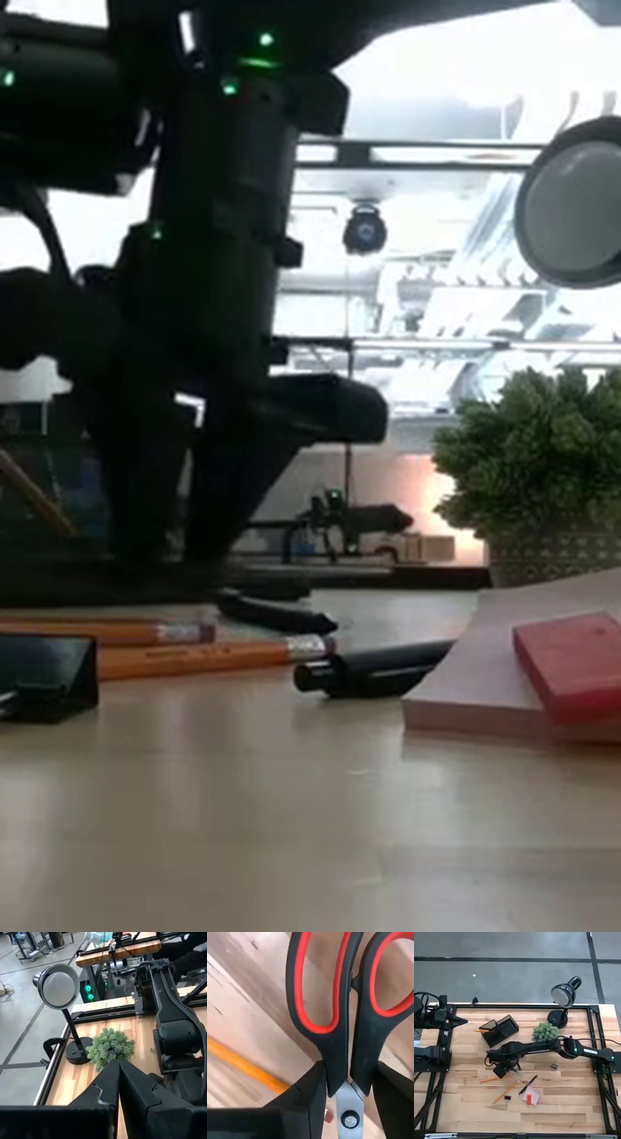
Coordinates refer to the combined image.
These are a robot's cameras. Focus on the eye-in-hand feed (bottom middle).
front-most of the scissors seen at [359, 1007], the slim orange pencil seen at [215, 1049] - the scissors
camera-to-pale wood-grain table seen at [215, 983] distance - 0.127 metres
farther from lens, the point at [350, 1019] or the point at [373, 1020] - the point at [350, 1019]
